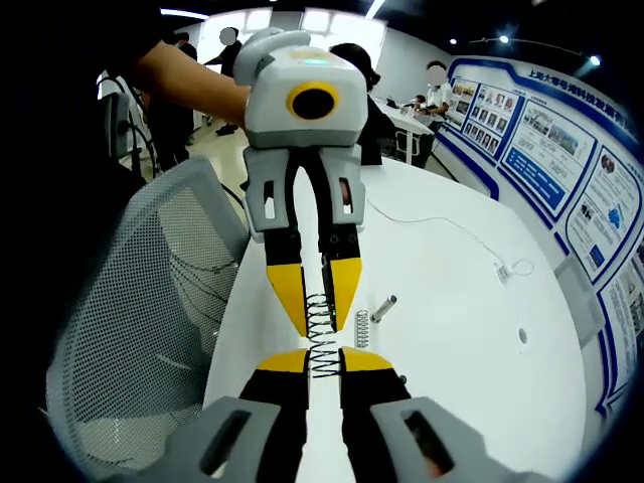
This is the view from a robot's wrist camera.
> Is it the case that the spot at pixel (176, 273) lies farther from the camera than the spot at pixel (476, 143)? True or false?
false
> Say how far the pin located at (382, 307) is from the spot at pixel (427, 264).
about 18.3 centimetres
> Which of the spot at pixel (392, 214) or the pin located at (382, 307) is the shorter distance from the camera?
the pin located at (382, 307)
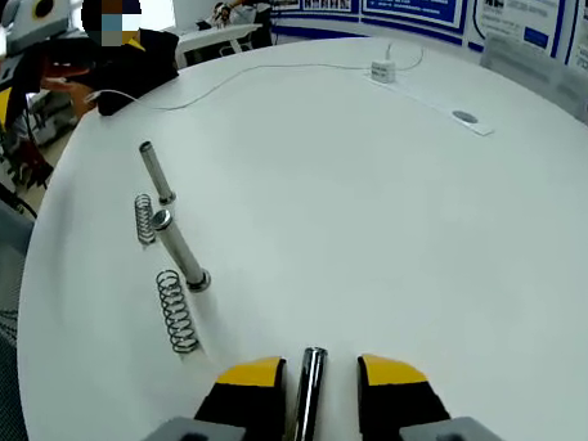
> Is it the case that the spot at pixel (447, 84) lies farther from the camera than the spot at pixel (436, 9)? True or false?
false
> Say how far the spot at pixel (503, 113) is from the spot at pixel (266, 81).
about 42.9 centimetres
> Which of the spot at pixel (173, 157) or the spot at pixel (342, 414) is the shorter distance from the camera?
the spot at pixel (342, 414)
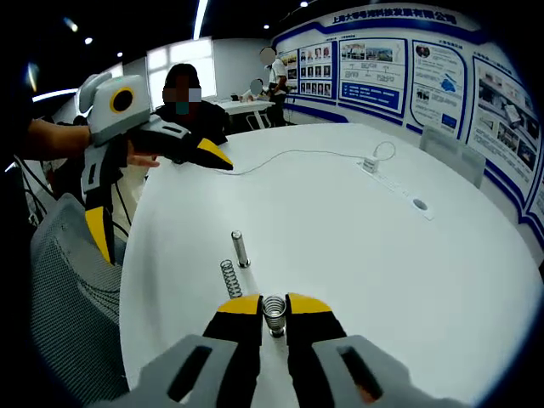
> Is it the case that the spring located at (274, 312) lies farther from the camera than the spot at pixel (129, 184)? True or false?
false
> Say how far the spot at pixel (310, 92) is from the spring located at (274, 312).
about 362.8 centimetres
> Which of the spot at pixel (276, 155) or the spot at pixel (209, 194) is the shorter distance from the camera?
the spot at pixel (209, 194)
